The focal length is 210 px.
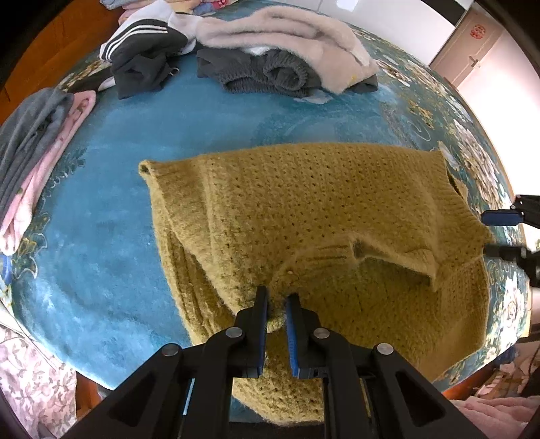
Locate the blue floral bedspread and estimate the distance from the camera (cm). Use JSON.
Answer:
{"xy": [101, 236], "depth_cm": 16.7}

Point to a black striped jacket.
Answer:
[141, 44]

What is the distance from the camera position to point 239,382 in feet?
0.355

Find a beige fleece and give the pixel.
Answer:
(287,34)

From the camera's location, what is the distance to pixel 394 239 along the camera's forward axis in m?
0.143

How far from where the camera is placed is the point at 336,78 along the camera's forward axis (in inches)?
9.81

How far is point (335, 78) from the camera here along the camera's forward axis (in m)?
0.249

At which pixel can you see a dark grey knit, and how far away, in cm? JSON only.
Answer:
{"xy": [266, 72], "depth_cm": 23.3}

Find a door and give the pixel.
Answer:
(479,50)

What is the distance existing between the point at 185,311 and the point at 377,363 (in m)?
0.121

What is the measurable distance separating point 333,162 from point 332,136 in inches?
5.39

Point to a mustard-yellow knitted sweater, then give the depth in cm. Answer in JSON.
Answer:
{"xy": [303, 209], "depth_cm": 14.1}

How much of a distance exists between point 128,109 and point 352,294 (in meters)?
0.392

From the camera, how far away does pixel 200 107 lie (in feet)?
0.805

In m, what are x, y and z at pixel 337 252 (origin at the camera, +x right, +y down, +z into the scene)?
(0.040, 0.010, 0.124)

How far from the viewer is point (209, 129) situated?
0.768 ft

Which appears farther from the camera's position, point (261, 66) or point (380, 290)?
point (261, 66)

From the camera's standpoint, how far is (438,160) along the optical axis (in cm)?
19.5

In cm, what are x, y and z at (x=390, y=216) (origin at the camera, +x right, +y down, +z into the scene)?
(9.7, -1.6, 15.0)

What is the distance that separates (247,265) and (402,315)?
5.47 inches

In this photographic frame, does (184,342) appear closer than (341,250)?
No

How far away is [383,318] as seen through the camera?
14.1cm

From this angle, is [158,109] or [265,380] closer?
[265,380]
